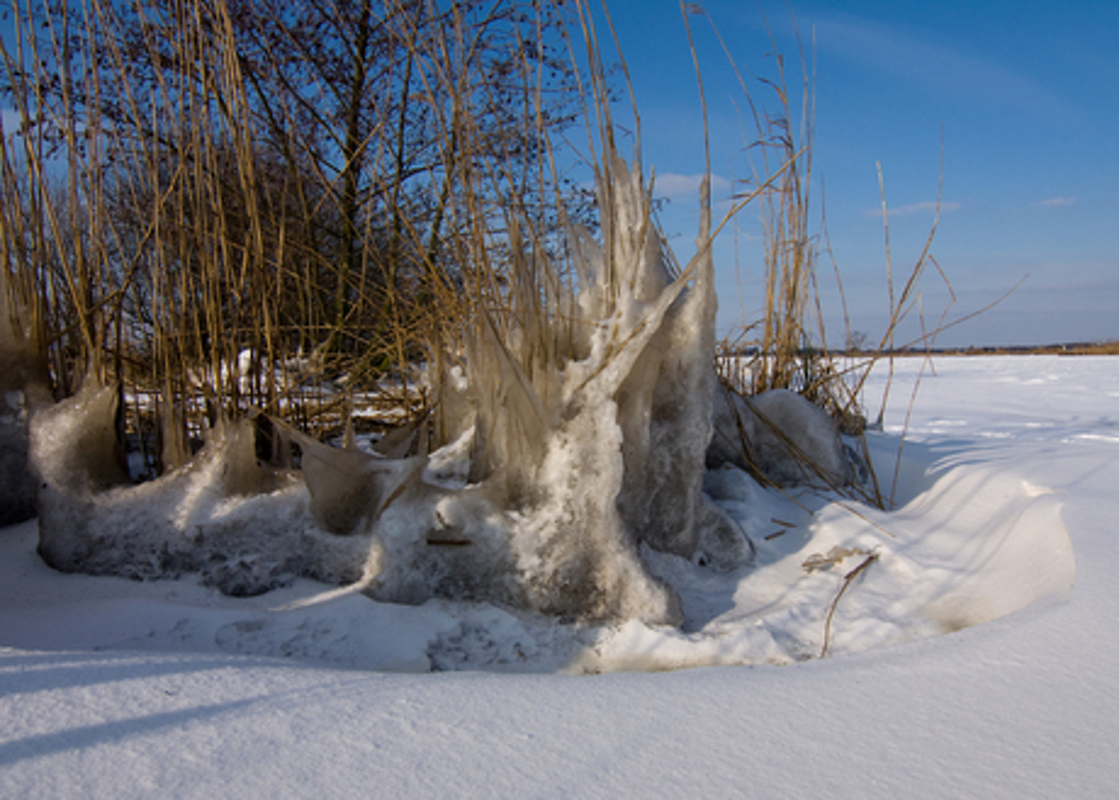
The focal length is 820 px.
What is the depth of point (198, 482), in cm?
201.6
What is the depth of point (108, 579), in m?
1.904
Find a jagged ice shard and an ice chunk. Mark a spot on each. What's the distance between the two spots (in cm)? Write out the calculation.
Jagged ice shard: at (524, 429), depth ~ 187.6 cm
Ice chunk: at (779, 438), depth ~ 270.3 cm
Offset across the image ~ 80.8 cm
Depth offset = 270.3 - 187.6 = 82.7 cm
Straight-line distance = sqrt(offset across the image**2 + depth offset**2) = sqrt(80.8**2 + 82.7**2) = 115.6 cm
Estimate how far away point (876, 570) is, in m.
2.080
